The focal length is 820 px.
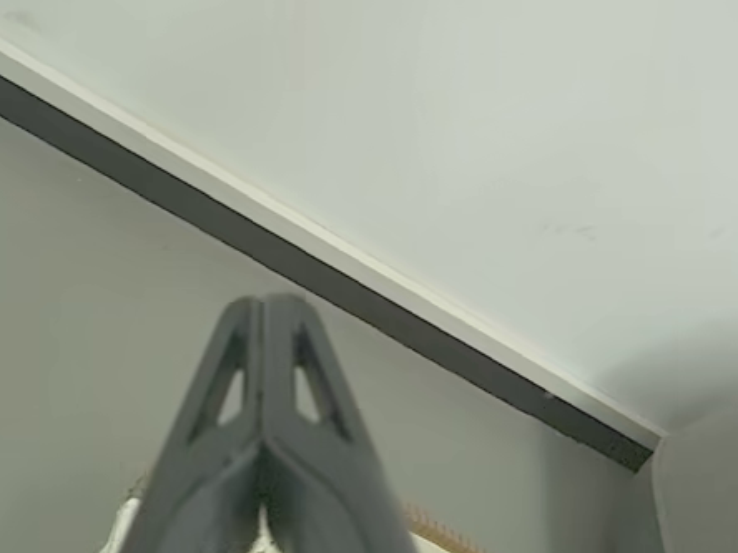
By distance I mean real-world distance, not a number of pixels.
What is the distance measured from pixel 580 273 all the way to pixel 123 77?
1.421 ft

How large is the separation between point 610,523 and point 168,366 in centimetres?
48.3

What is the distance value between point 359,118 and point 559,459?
426mm

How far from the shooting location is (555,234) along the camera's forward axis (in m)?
0.731

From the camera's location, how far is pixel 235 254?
0.746 metres

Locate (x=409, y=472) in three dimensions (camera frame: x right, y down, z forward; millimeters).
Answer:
(33, 169, 722)

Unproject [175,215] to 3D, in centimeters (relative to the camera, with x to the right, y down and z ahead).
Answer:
(-17.5, -5.6, 72.1)

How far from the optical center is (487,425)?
82.8 cm

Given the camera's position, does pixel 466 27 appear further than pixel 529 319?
No

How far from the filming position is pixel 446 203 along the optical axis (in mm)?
711

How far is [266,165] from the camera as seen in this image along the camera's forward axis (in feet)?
2.255

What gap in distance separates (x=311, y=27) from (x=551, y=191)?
0.244 metres

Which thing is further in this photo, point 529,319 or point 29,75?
point 529,319

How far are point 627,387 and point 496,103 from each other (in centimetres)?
36.6

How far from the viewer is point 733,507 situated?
0.679 meters

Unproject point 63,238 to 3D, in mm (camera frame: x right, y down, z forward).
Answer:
(-244, -30, 625)

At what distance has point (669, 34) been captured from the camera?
0.603 meters

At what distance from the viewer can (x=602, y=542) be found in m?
0.825

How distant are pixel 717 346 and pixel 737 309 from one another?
0.049 m

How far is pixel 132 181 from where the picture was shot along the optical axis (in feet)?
2.291
